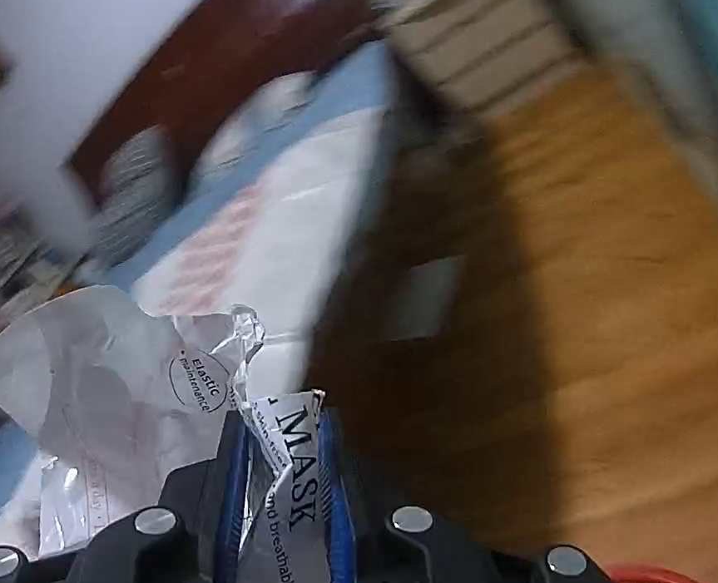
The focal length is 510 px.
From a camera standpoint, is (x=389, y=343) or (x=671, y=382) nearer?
(x=671, y=382)

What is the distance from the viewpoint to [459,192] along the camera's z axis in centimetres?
157.9

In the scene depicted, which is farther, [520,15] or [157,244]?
[157,244]

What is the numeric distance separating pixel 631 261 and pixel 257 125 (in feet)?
4.499

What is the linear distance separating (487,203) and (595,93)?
21.36 inches

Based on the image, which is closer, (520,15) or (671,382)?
(671,382)

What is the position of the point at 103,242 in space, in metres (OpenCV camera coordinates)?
(-1.158, -0.231, 2.113)

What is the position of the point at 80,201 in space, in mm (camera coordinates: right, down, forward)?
(-1614, -540, 2632)

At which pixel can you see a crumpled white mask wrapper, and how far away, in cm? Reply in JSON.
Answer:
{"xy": [129, 387], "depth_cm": 14.1}

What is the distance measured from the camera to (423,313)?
1280mm

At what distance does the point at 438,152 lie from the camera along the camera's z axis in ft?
5.847

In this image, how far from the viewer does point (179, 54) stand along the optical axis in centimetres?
196.9

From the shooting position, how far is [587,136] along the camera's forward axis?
130.5cm

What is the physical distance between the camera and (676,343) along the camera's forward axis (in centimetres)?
74.0

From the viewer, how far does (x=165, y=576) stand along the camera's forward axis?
2.68 inches

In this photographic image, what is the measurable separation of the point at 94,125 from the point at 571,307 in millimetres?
2399

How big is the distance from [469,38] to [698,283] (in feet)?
3.766

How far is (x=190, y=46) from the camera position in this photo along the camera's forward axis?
1934 millimetres
